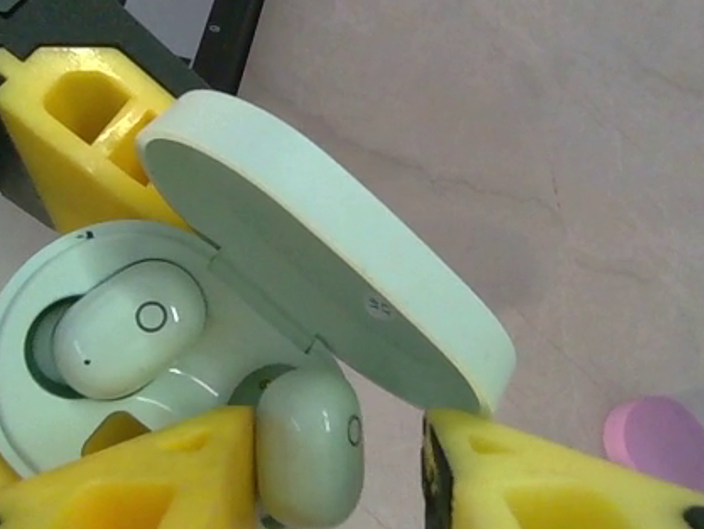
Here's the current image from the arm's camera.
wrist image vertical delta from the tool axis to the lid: 0.032 m up
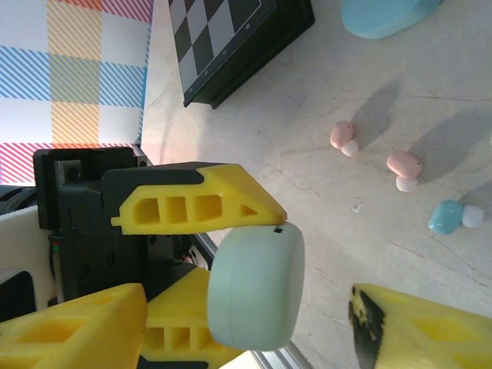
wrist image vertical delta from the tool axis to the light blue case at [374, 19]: 0.083 m up
